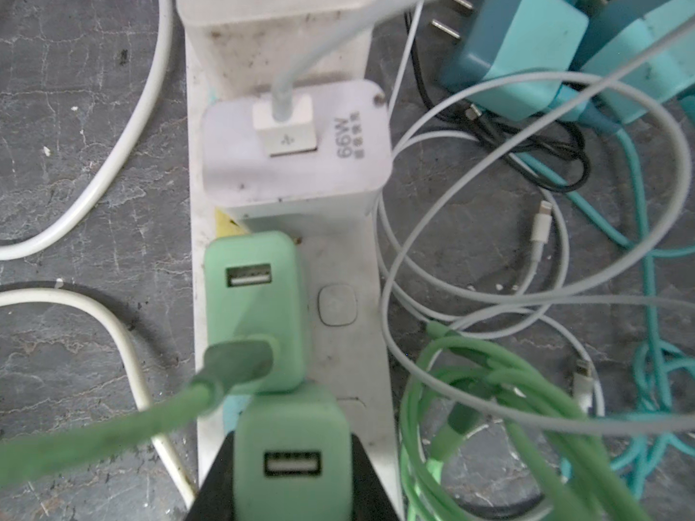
Camera-to-seated charger located at 253,304 range (m)? A rough figure will do. Around 0.08 m.
Camera-to-surface at 206,238 range (m)? A rough figure will do. Around 0.13 m.
Camera-to-plug located at 292,427 range (m)? A rough figure will do. Around 0.07 m.
Camera-to-surface at 264,478 range (m)? A rough figure will do. Around 0.07 m.
Camera-to-surface at 344,75 range (m)? A rough figure will do. Around 0.09 m.
Camera-to-surface at 457,300 range (m)? A rough figure will do. Around 0.17 m.
Depth estimate for the surface at 162,475, please. Give it in m. A rough figure will do. I'd say 0.14 m.
Which one is closer to the lens, the surface at 123,295 or the surface at 325,251, in this image? Closer: the surface at 325,251
